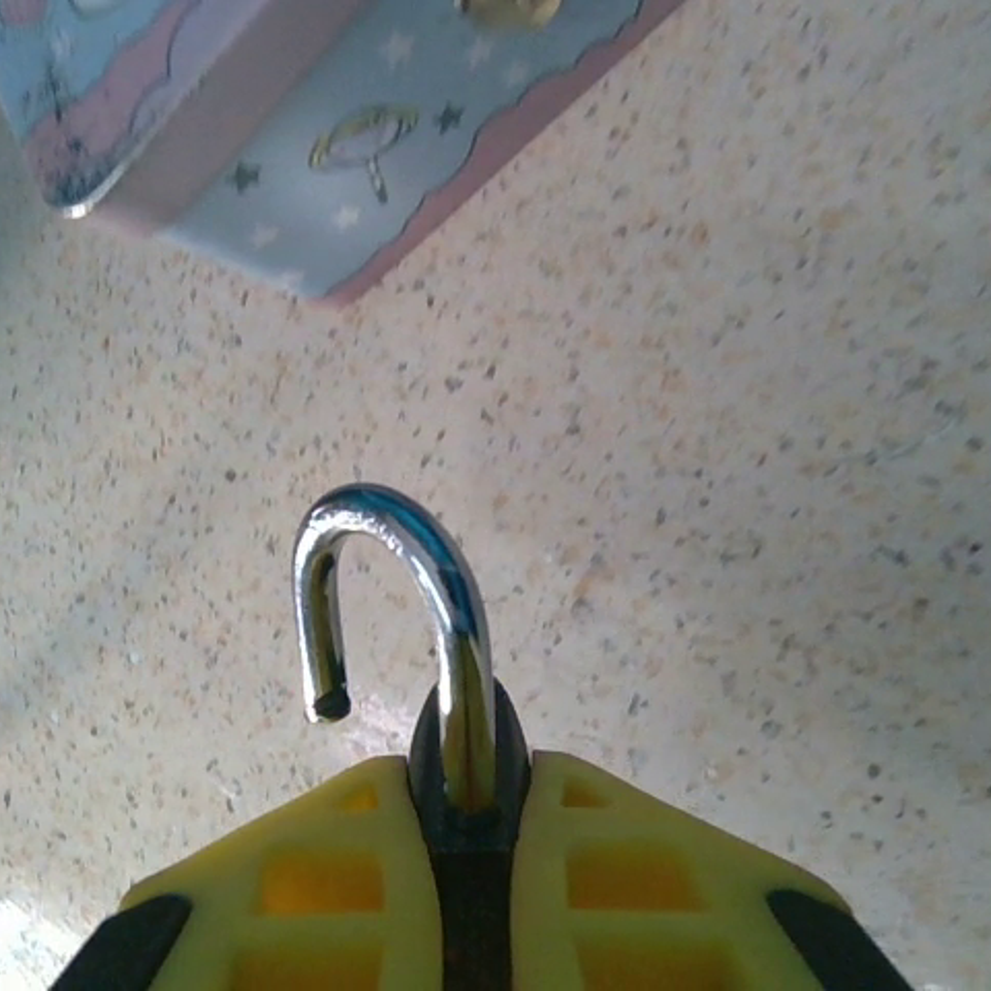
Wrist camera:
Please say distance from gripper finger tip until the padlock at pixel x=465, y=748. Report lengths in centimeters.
1.7 cm
